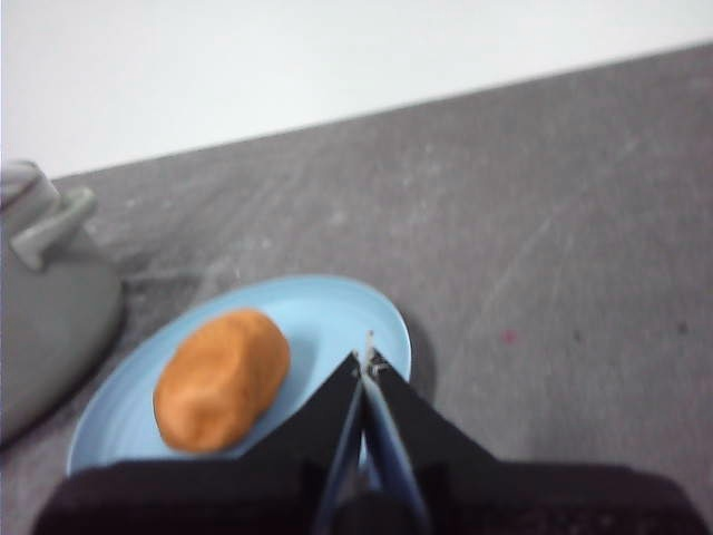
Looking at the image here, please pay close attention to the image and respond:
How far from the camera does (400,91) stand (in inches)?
29.13

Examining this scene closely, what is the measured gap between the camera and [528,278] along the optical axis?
1.105 feet

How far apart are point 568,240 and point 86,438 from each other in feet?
1.093

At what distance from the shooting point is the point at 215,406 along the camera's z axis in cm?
25.0

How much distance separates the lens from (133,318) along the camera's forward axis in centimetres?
43.0

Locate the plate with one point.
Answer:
[335,313]

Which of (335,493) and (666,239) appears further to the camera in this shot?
(666,239)

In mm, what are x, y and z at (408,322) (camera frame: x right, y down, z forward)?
(29, 38, 333)

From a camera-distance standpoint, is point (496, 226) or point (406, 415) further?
point (496, 226)

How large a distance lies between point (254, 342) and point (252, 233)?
254 millimetres

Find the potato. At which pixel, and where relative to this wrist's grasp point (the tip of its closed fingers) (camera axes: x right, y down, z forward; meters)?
(221, 380), offset (-0.072, 0.032, 0.119)

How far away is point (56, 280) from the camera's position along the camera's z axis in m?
0.331

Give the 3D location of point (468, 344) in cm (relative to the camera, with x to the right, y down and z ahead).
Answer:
(6.2, 4.7, 30.2)

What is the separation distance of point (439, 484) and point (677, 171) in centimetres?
42.0

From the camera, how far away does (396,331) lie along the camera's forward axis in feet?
0.982

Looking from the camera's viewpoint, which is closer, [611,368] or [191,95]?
[611,368]

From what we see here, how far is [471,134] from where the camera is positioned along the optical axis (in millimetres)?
576

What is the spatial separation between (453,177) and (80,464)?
1.246ft

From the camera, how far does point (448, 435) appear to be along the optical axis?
0.087 m
